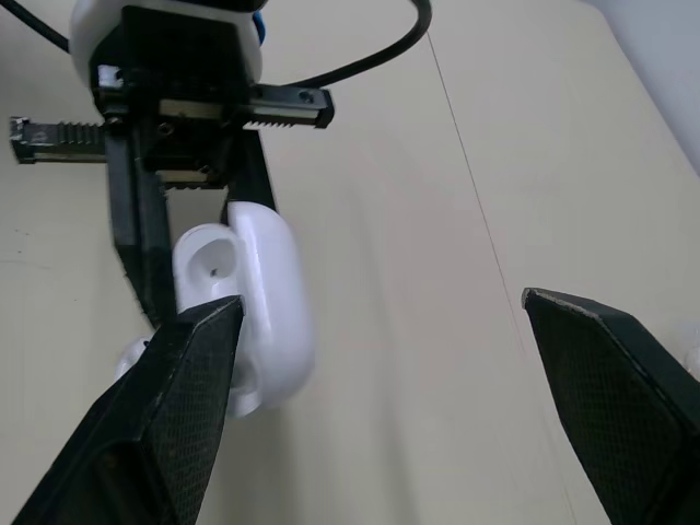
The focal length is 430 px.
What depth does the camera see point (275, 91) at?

Depth: 15 cm.

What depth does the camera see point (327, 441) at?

Depth: 22 cm.

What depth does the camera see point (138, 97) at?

Depth: 13 cm.

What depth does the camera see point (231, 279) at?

Depth: 11 cm.

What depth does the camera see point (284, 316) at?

Depth: 11 cm.

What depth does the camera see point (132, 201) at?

Depth: 12 cm.

